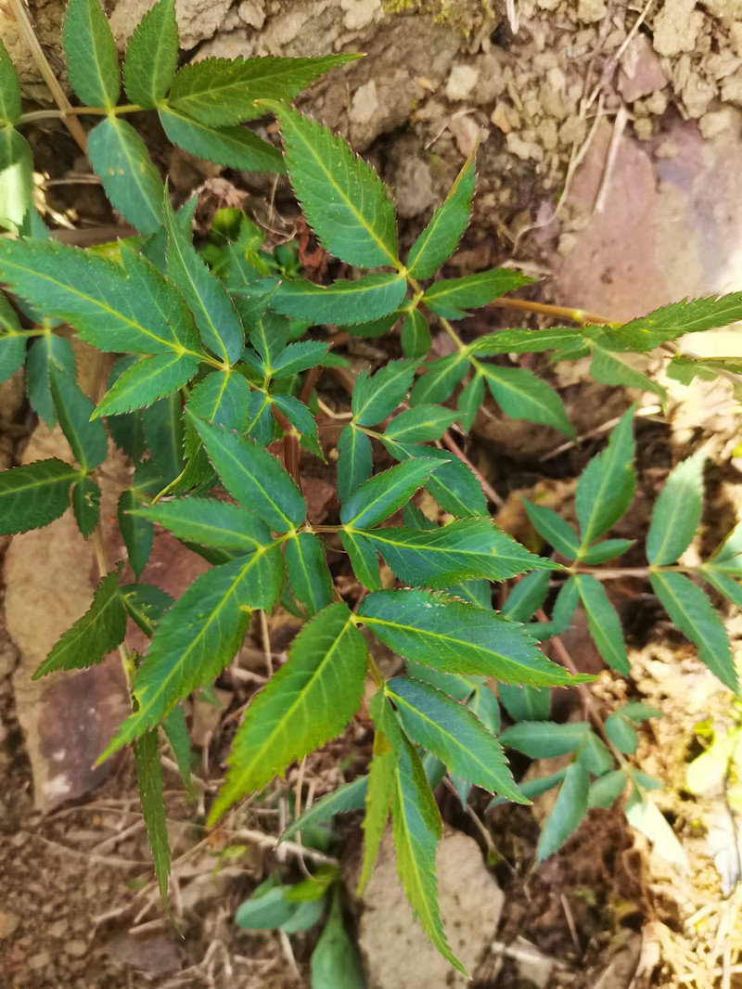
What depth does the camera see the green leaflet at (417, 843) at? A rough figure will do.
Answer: approximately 8in
